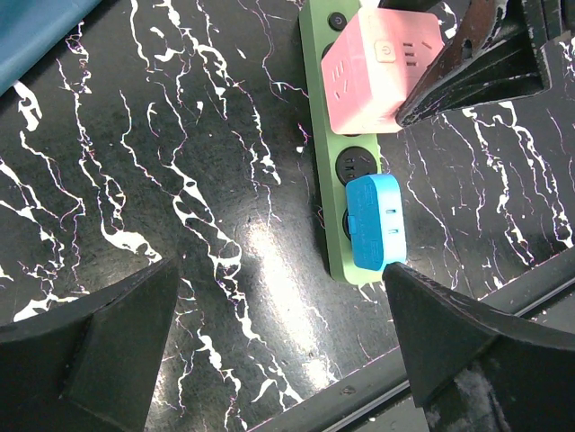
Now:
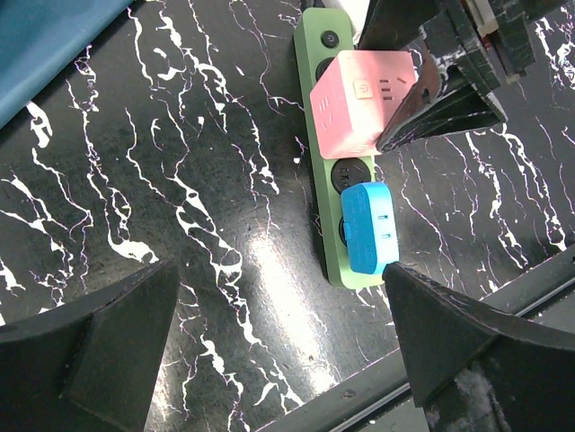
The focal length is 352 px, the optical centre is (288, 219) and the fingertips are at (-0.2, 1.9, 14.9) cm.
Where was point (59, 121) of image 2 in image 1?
[49, 102]
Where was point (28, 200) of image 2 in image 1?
[16, 186]
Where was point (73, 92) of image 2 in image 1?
[64, 72]
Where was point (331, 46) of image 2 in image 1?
[338, 29]
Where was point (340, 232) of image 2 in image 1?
[344, 226]
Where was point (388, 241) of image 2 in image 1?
[396, 237]
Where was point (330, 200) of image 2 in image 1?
[334, 191]
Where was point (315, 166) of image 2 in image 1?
[319, 155]
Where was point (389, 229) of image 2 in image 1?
[397, 224]
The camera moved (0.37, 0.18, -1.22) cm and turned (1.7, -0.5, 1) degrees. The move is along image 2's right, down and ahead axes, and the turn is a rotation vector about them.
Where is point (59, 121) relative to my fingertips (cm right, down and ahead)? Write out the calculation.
Same point in image 1: (49, 102)
Lens distortion: small
Without the rotation = (49, 102) rotated by (-1.7, 0.5, -1) degrees = (54, 118)
Disparity in x = 54 - 59 = -5 px, too small to triangulate
Depth ≈ 27.4 cm
Right of the camera ≈ -18.1 cm
Down from the camera ≈ -7.8 cm
From the fingertips = (right, down, depth) - fingertips = (-18.1, -7.8, 27.4) - (-0.2, 1.9, 14.9) = (-17.9, -9.7, 12.5) cm
Is that point where the fingertips would close? no
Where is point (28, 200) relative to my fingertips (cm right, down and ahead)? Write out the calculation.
Same point in image 1: (16, 186)
Lens distortion: small
Without the rotation = (16, 186) rotated by (-1.7, 0.5, -1) degrees = (21, 201)
Disparity in x = 21 - 28 = -7 px, too small to triangulate
Depth ≈ 26.3 cm
Right of the camera ≈ -19.8 cm
Down from the camera ≈ -1.4 cm
From the fingertips = (right, down, depth) - fingertips = (-19.8, -1.4, 26.3) - (-0.2, 1.9, 14.9) = (-19.6, -3.3, 11.4) cm
Is that point where the fingertips would close? no
